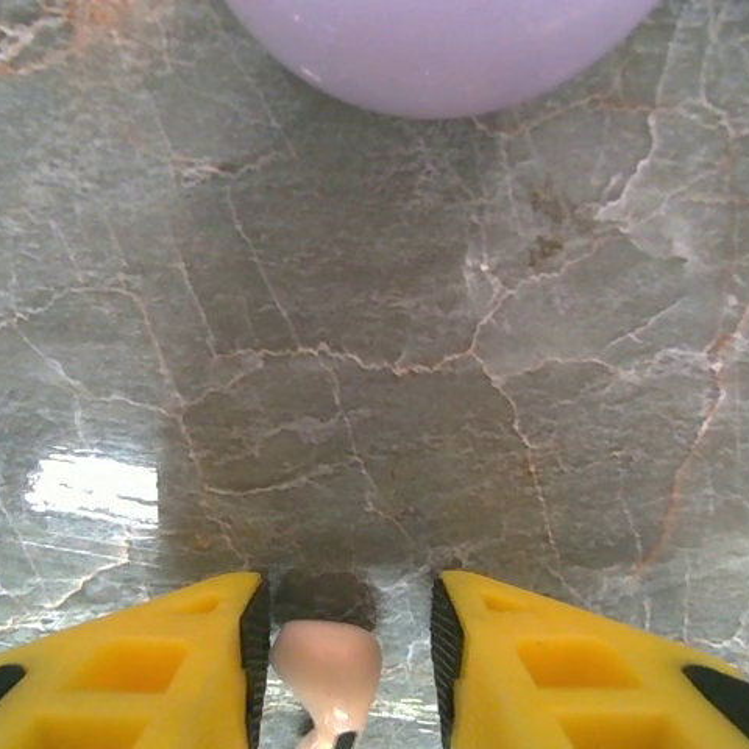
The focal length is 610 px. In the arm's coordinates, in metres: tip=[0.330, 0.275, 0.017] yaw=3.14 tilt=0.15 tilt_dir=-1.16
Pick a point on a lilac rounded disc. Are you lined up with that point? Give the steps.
Lilac rounded disc: at (411, 58)
Going straight down, the gripper lands at: (351, 598)
Error right in the picture ≈ 0.007 m
Error up in the picture ≈ 0.072 m
Picture right, in the arm's axes = (cos(yaw), sin(yaw)) = (cos(3.14), sin(3.14)) = (-1.000, 0.002)
Picture up, in the arm's axes = (-sin(yaw), cos(yaw)) = (-0.002, -1.000)
Move = error right × picture right + error up × picture up = 0.007 × (-1.000, 0.002) + 0.072 × (-0.002, -1.000) = (-0.007, -0.072) m
Goal = tip + move = (0.330, 0.275) + (-0.007, -0.072) = (0.323, 0.203) m
Length of the move = √((-0.007)² + (-0.072)²) = 0.072 m
Lined up (within 0.02 m)? 0.072 ≥ 0.02, so no
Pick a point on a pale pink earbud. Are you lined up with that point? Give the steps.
Pale pink earbud: at (328, 662)
Going straight down, the gripper lands at: (351, 598)
Error right in the picture ≈ -0.002 m
Error up in the picture ≈ -0.002 m
Picture right, in the arm's axes = (cos(yaw), sin(yaw)) = (cos(3.14), sin(3.14)) = (-1.000, 0.002)
Picture up, in the arm's axes = (-sin(yaw), cos(yaw)) = (-0.002, -1.000)
Move = error right × picture right + error up × picture up = -0.002 × (-1.000, 0.002) + (-0.002) × (-0.002, -1.000) = (0.002, 0.002) m
Goal = tip + move = (0.330, 0.275) + (0.002, 0.002) = (0.332, 0.277) m
Length of the move = √(0.002² + 0.002²) = 0.003 m
Lined up (within 0.02 m)? 0.003 < 0.02, so yes
